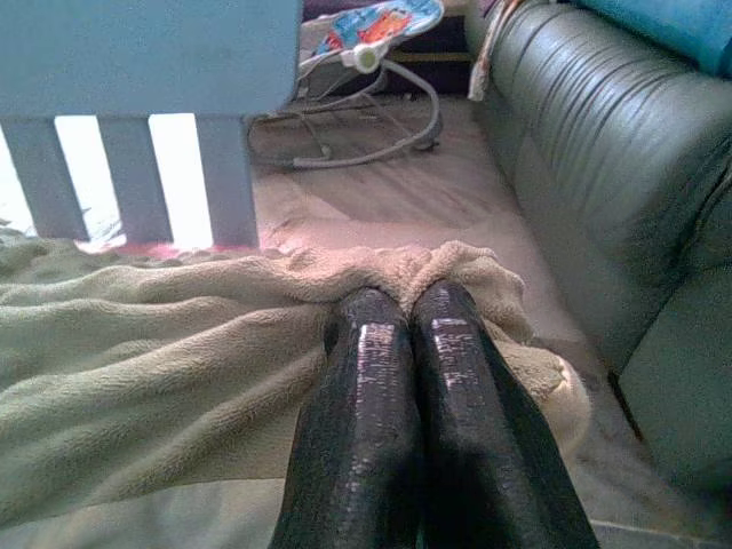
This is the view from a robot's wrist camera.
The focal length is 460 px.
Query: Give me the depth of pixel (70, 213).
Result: 47.9 cm
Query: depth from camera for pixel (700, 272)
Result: 51.9 cm
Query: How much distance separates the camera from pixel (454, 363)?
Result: 6.6 cm
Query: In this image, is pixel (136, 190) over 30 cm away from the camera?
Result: Yes
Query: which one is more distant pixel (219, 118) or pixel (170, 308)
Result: Pixel (219, 118)
